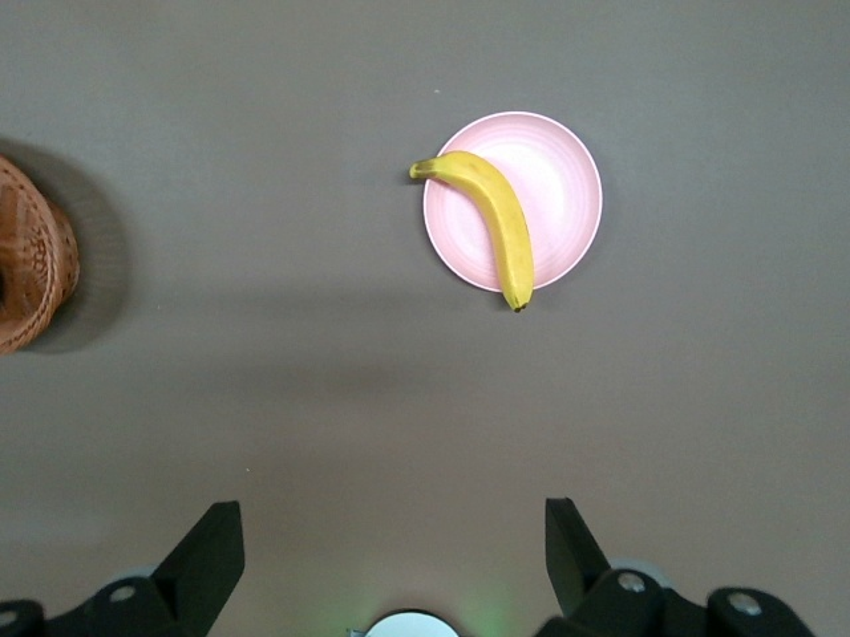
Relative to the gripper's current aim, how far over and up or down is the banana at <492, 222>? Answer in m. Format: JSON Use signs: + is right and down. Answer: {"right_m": 0.08, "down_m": -0.12}
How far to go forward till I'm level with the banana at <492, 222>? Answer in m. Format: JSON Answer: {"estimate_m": 0.41}
